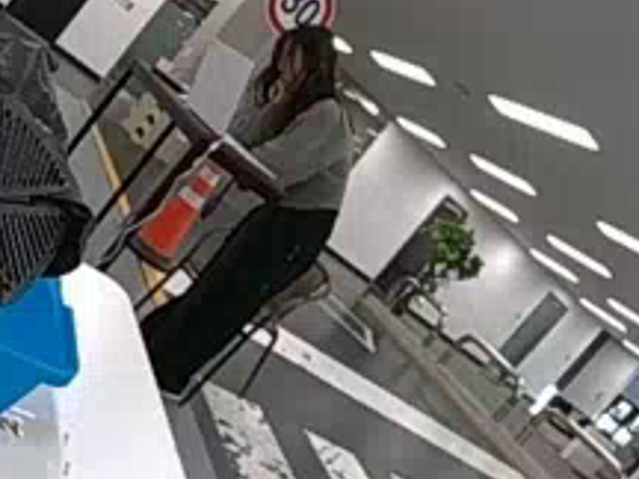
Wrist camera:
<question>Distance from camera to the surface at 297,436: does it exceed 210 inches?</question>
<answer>nope</answer>
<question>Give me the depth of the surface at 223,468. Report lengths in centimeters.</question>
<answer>236.6</answer>
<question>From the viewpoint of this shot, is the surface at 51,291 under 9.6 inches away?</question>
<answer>nope</answer>
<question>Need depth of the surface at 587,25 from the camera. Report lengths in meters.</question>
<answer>3.703</answer>
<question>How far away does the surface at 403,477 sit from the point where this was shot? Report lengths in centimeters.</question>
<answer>379.3</answer>
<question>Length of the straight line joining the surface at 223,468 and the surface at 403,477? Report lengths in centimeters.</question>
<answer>172.7</answer>
